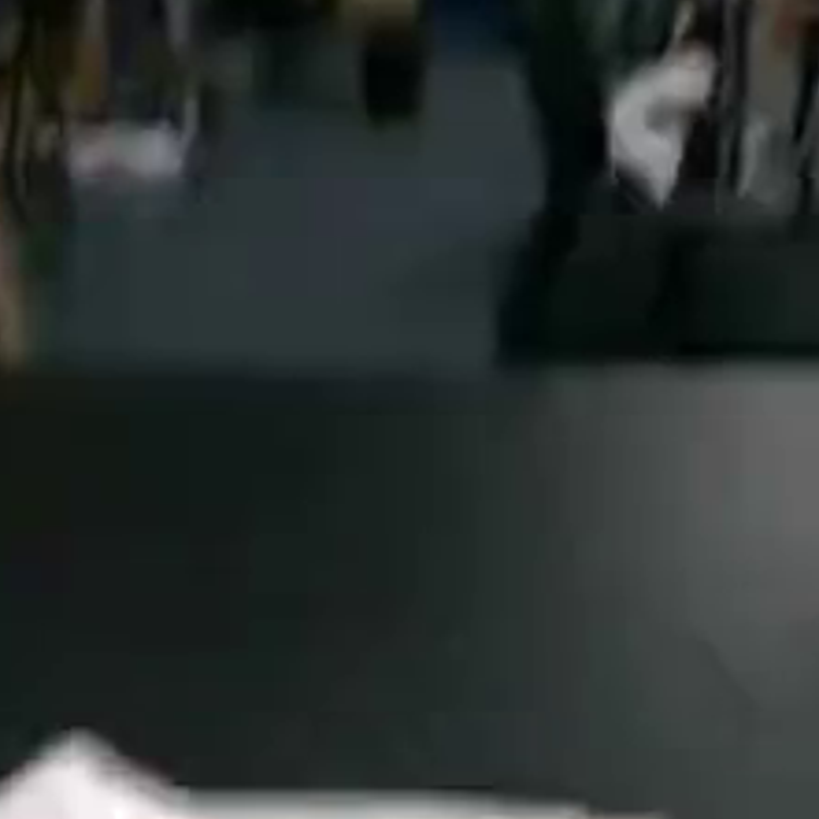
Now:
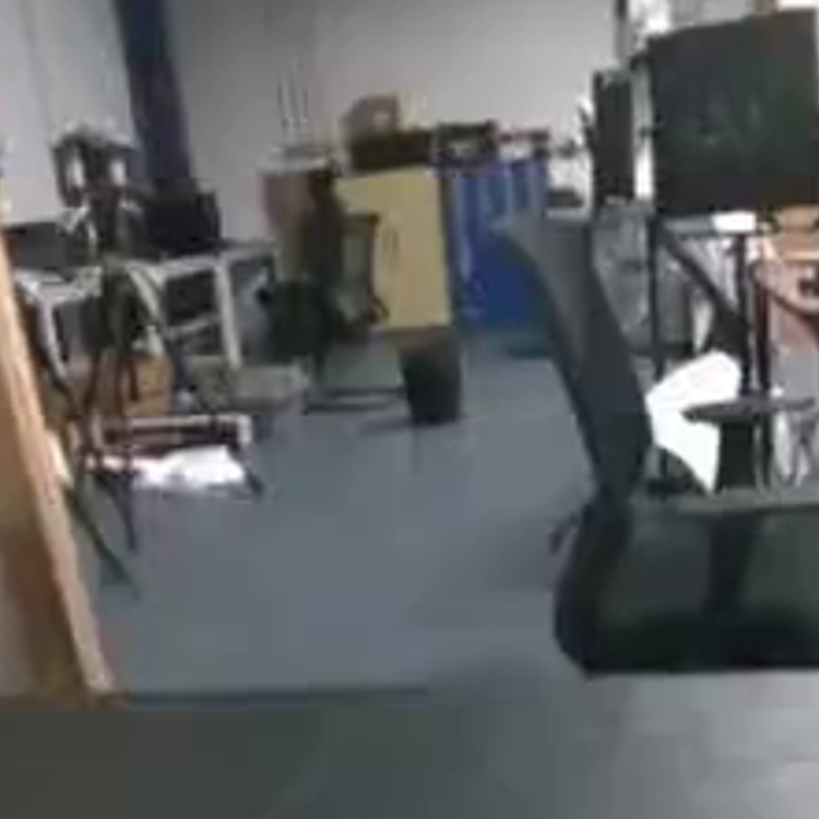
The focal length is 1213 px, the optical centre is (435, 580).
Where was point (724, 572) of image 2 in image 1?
[673, 288]
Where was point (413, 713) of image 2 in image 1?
[325, 391]
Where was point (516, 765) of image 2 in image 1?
[425, 446]
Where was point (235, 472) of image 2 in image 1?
[176, 162]
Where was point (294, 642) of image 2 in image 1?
[232, 344]
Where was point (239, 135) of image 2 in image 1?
out of view
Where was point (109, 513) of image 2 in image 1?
[41, 197]
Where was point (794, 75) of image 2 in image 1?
out of view
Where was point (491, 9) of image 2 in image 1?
out of view
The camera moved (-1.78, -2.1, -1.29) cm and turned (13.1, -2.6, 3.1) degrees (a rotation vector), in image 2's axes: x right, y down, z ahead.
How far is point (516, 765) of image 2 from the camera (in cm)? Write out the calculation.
In image 1: (425, 446)
Lens distortion: small
With the camera's turn undone = (425, 446) rotated by (-13.1, 2.6, -3.1) degrees = (481, 724)
Disparity in y = 724 − 765 = -41 px
Pixels from centre = 724 − 580 = 144 px
Depth = (focal length × move down − pixels from centre × move ahead) / disparity = (1213 × (-2.1) − 144 × (-1.29)) / (-41) = (-2547.3 − (-185.76)) / (-41) = -2361.54 / (-41) = 57.6 cm
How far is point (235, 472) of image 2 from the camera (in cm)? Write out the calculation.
In image 1: (176, 162)
Lens distortion: small
With the camera's turn undone = (176, 162) rotated by (-13.1, 2.6, -3.1) degrees = (231, 469)
Disparity in x = 231 − 235 = -4 px, too small to triangulate
Depth by eye ≈ 475.2 cm
